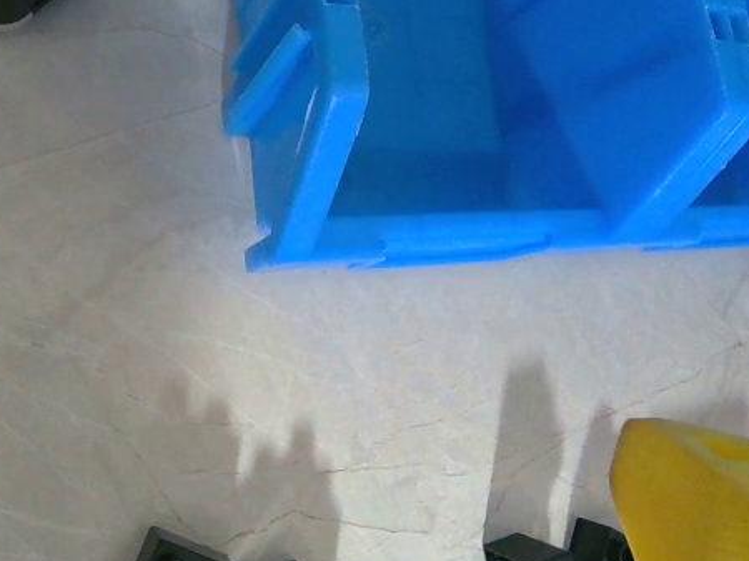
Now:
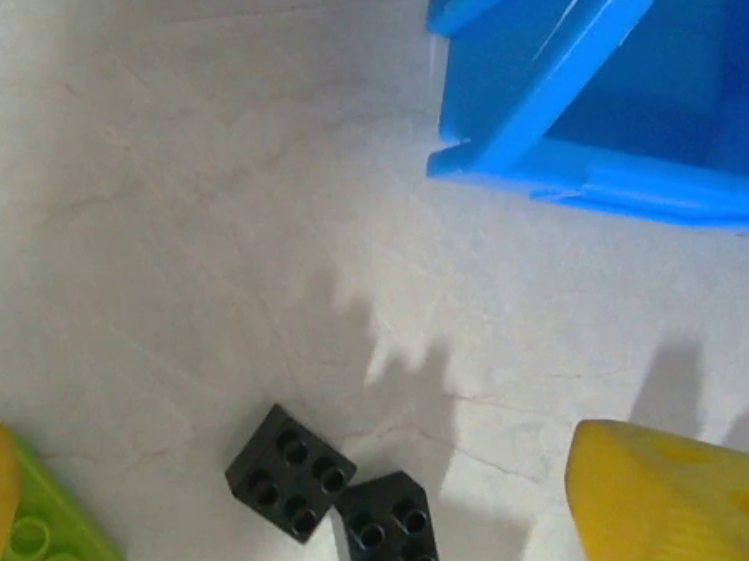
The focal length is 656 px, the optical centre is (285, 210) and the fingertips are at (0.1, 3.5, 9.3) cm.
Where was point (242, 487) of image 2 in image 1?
out of view
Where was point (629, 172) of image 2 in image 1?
[421, 231]
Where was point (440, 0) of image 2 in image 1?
[226, 107]
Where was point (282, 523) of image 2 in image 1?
out of view
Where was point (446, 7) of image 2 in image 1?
[230, 114]
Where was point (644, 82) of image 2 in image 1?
[429, 140]
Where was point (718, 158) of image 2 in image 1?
[514, 193]
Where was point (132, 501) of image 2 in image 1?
out of view
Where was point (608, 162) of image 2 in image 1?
[398, 226]
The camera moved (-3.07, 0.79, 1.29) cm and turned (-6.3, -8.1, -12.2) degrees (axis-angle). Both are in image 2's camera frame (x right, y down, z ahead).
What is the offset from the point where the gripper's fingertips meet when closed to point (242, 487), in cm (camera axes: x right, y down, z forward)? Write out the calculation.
Same point in image 1: out of view, so can't triangulate
Estimated depth ≈ 21.5 cm
Right of the camera = (x − centre x) × depth / focal length = (242 − 285) × 21.5 / 656 = -1.4 cm
Down from the camera = (y − centre y) × depth / focal length = (487 − 210) × 21.5 / 656 = 9.1 cm
Offset = (right, down, depth) − fingertips = (-1.4, 9.1, 21.5) − (0.1, 3.5, 9.3) = (-1.5, 5.6, 12.2) cm
Between the fingers? no
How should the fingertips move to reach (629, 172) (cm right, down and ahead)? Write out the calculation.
Same point in image 1: (421, 231)
Lens distortion: small
Without the rotation = (421, 231) rotated by (6.3, 8.1, 12.2) degrees = (521, 198)
Shift in x = 521 − 629 = -108 px
Pixels from centre = 521 − 285 = 236 px
Depth = (focal length × move right − pixels from centre × move ahead) / shift = (656 × (-3.07) − 236 × 1.29) / (-108) = (-2013.92 − 304.44) / (-108) = -2318.36 / (-108) = 21.5 cm
Right of the camera ≈ 11.5 cm
Down from the camera ≈ -1.3 cm
Offset = (right, down, depth) − fingertips = (11.5, -1.3, 21.5) − (0.1, 3.5, 9.3) = (11.4, -4.8, 12.2) cm
Between the fingers? no
